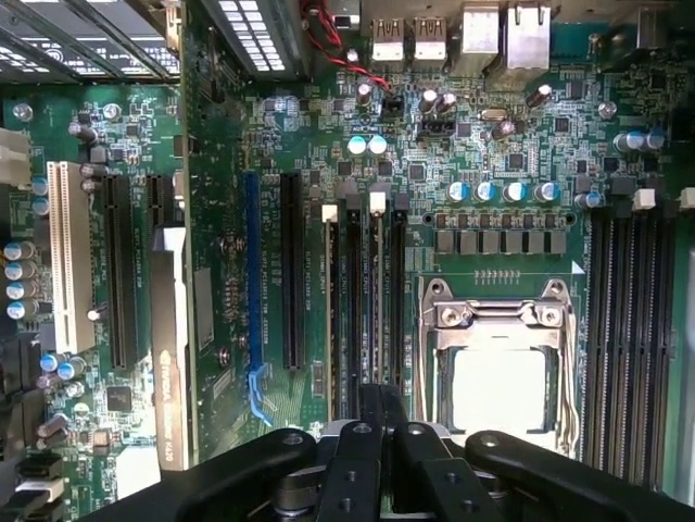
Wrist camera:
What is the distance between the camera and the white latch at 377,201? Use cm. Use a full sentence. In camera coordinates, the white latch at 377,201 has a depth of 18 cm.
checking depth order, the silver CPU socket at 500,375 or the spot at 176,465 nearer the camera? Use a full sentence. Between the silver CPU socket at 500,375 and the spot at 176,465, the lens is nearest to the spot at 176,465.
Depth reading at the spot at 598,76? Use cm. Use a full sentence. From the viewpoint of this photo, the spot at 598,76 is 19 cm away.
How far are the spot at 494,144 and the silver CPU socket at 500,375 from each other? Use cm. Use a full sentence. The distance separating the spot at 494,144 and the silver CPU socket at 500,375 is roughly 11 cm.
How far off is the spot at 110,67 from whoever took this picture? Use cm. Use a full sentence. In camera coordinates, the spot at 110,67 has a depth of 18 cm.
